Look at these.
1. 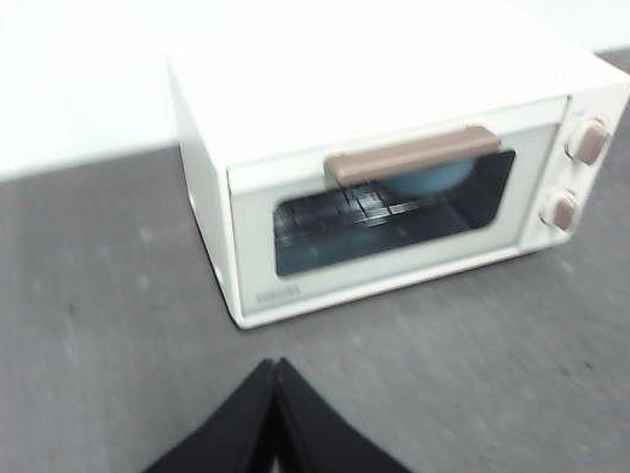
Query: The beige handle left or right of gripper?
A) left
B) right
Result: B
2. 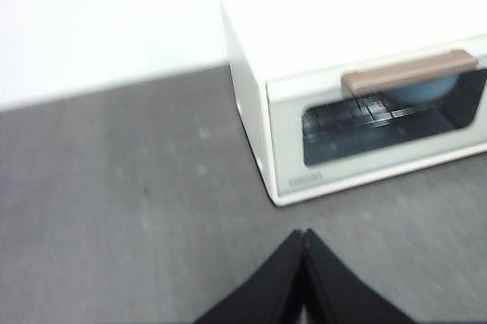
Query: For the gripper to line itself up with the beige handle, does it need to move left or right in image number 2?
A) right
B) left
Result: A
